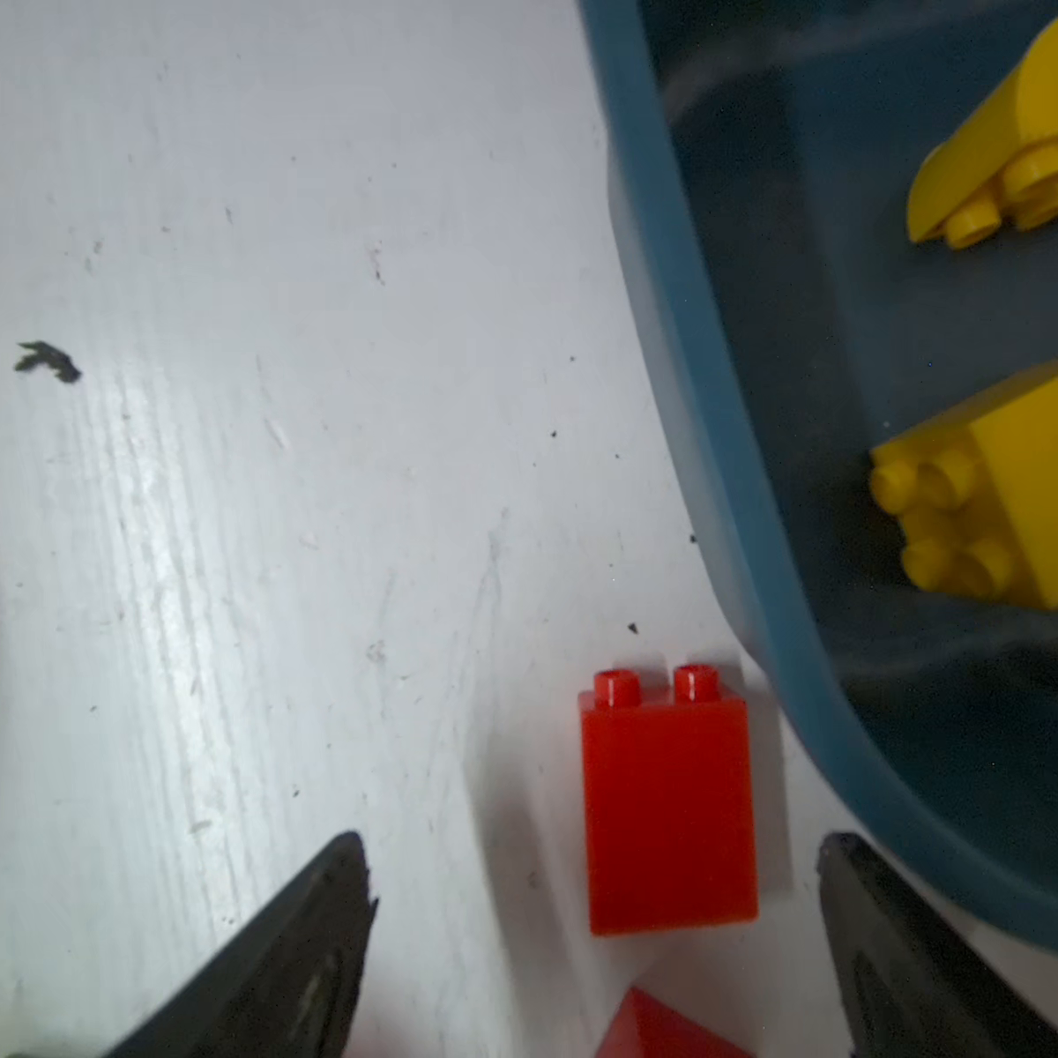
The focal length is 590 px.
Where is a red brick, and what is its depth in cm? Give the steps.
Position in the image: (669, 804)
Edge pixels: (584, 804), (752, 795)
Apparent size = √((752 - 584)² + (804 - 795)²) = 168 px
True size ≈ 3.3 cm
Distance = focal length · true size / apparent size = 590 · 3.3 / 168 = 11.6 cm
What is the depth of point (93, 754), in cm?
12.0
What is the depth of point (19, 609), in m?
0.120
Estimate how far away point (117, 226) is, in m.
0.125
